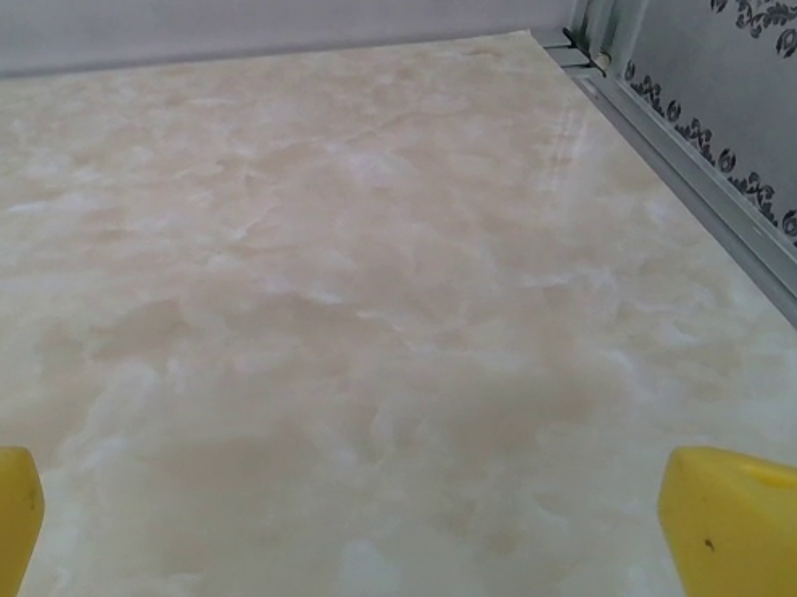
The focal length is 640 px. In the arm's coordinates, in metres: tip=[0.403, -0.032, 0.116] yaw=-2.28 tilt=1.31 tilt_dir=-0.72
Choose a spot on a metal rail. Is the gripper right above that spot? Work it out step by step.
Metal rail: pixel (721, 217)
Going straight down, the gripper lands: below the picture
Gap right in the picture ≈ 0.184 m
Gap up in the picture ≈ 0.188 m
Picture right, in the arm's axes = (cos(yaw), sin(yaw)) = (cos(-2.28), sin(-2.28)) = (-0.651, -0.759)
Picture up, in the arm's axes = (-sin(yaw), cos(yaw)) = (0.759, -0.651)
Move = gap right · picture right + gap up · picture up = 0.184 · (-0.651, -0.759) + 0.188 · (0.759, -0.651) = (0.023, -0.262) m
Target = tip + move = (0.403, -0.032) + (0.023, -0.262) = (0.426, -0.294) m
Distance to move = √(0.023² + (-0.262)²) = 0.263 m
Lined up (within 0.02 m)? 0.263 ≥ 0.02, so no
